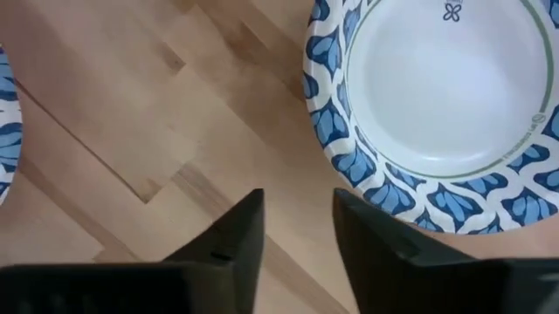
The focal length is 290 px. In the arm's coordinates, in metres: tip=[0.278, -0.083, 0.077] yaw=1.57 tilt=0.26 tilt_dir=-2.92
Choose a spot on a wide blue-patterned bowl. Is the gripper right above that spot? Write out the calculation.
Wide blue-patterned bowl: at (431, 78)
Going straight down, the gripper lands at: (301, 170)
Error right in the image ≈ 0.084 m
Error up in the image ≈ 0.061 m
Image right, in the arm's axes = (cos(yaw), sin(yaw)) = (cos(1.57), sin(1.57)) = (0.001, 1.000)
Image up, in the arm's axes = (-sin(yaw), cos(yaw)) = (-1.000, 0.001)
Move = error right · image right + error up · image up = 0.084 · (0.001, 1.000) + 0.061 · (-1.000, 0.001) = (-0.061, 0.084) m
New position = tip + move = (0.278, -0.083) + (-0.061, 0.084) = (0.217, 0.001) m
Length of the move = √((-0.061)² + 0.084²) = 0.104 m
Lined up (within 0.02 m)? 0.104 ≥ 0.02, so no
